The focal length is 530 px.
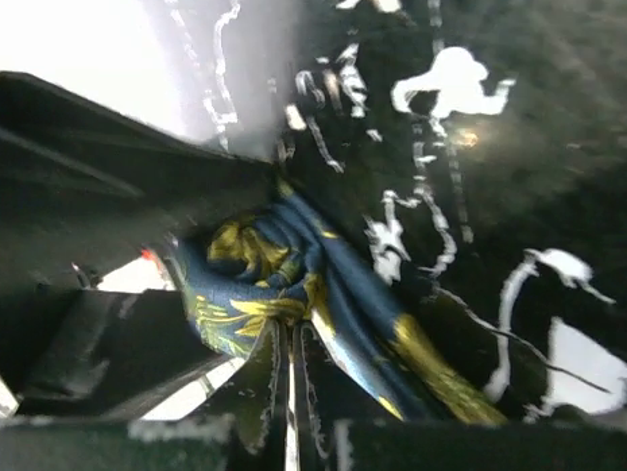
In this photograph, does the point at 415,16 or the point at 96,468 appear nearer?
the point at 96,468

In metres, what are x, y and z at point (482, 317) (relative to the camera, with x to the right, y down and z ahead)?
(0.031, 0.015, 0.099)

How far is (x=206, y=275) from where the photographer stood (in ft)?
0.484

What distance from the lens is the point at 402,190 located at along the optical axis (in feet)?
0.332

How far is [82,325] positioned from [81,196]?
0.254ft

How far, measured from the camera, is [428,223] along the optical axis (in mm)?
99

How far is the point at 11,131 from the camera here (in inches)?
5.09

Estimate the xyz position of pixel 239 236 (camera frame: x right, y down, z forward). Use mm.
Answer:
(-23, 1, 160)

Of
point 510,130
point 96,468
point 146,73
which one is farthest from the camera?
point 146,73

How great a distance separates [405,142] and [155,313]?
128 millimetres

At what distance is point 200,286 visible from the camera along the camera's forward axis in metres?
0.147

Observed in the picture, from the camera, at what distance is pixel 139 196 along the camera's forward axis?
128 mm

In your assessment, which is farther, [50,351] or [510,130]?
[50,351]

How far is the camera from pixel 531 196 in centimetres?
7.4

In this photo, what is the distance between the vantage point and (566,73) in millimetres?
61

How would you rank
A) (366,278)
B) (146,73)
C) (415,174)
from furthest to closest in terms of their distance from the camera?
(146,73)
(366,278)
(415,174)

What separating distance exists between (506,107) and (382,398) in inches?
3.23

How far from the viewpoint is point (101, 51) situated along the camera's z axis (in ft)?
0.956

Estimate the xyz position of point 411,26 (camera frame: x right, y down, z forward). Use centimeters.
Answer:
(1.4, -3.0, 7.8)

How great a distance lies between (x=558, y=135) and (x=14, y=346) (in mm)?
166

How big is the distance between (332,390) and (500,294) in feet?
0.109

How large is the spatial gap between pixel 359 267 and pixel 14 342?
11.4 cm

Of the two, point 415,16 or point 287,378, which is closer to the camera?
point 415,16
